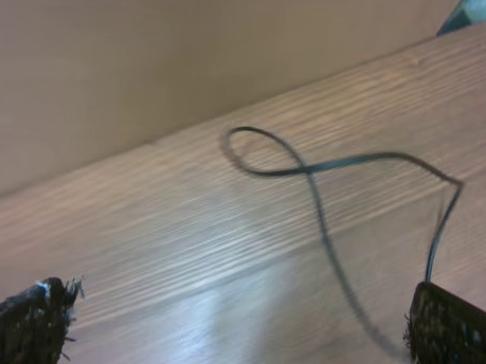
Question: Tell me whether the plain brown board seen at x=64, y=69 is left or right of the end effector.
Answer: Left!

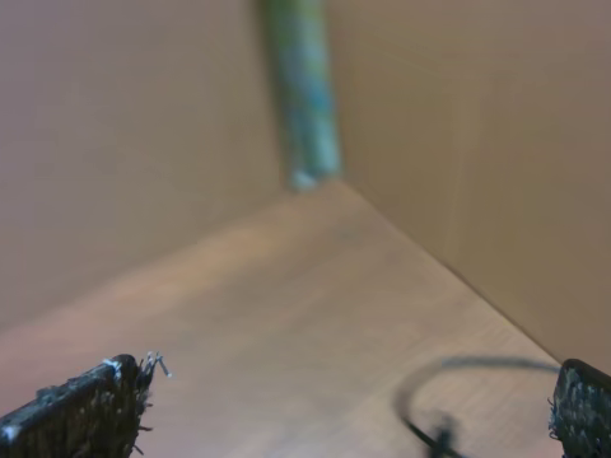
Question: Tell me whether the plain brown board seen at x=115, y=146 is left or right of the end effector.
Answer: Left!

